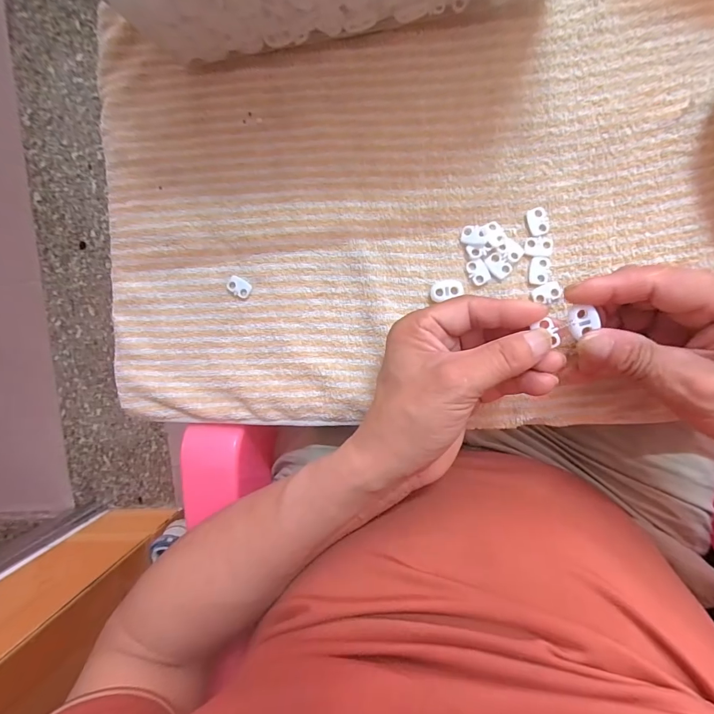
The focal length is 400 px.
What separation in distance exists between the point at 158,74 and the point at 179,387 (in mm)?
234

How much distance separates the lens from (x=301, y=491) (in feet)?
0.803

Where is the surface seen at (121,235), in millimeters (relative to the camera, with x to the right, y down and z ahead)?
(-182, -94, 308)

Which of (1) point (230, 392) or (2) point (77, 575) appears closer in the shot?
(1) point (230, 392)

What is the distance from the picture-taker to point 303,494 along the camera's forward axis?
244 millimetres

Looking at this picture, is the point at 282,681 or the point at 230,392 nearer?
the point at 282,681

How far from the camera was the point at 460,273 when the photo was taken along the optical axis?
28.1cm

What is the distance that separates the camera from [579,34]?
0.259 meters

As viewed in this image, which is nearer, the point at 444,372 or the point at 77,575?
the point at 444,372

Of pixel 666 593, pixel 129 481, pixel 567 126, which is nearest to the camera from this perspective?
pixel 666 593

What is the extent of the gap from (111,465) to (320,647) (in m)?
0.855

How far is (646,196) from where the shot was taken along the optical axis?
26.2cm

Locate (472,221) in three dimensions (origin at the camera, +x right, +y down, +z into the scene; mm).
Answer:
(81, -94, 277)

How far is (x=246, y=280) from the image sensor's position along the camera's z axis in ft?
0.979

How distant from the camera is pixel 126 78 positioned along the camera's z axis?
0.968ft

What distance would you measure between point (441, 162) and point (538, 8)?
11.0 cm

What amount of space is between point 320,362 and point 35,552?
0.745 m

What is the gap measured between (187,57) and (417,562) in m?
0.363

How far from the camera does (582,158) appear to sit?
0.265 m

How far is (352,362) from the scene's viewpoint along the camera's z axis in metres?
0.296

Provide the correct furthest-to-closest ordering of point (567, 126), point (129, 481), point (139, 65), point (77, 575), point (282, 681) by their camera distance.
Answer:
1. point (129, 481)
2. point (77, 575)
3. point (139, 65)
4. point (567, 126)
5. point (282, 681)

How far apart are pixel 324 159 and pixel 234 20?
92 millimetres

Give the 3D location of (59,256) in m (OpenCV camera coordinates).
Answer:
(-0.661, -0.224, 0.882)
